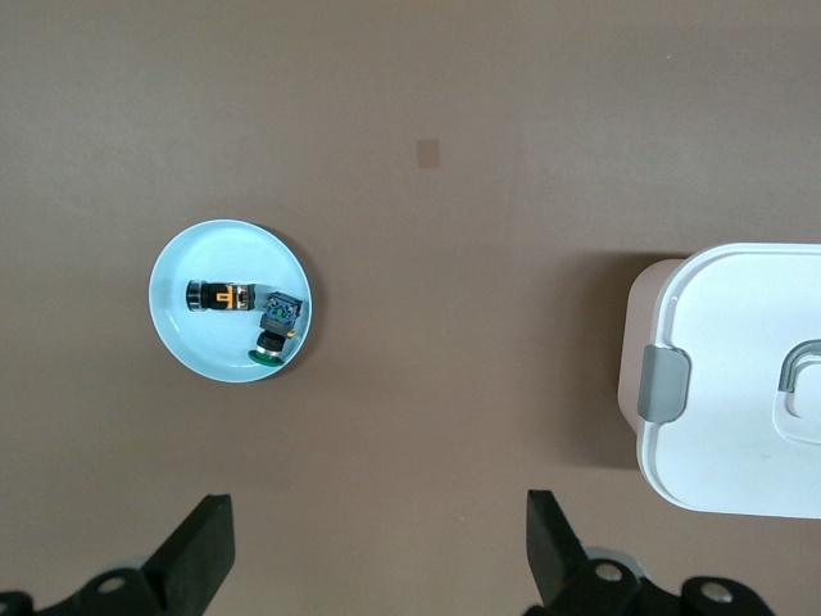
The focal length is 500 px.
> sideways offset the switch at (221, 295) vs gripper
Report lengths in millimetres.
left by 197 millimeters
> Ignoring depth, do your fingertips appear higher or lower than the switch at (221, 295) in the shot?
lower
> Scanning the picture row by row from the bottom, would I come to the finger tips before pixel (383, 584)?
no
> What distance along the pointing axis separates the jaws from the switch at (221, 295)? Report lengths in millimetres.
371 millimeters
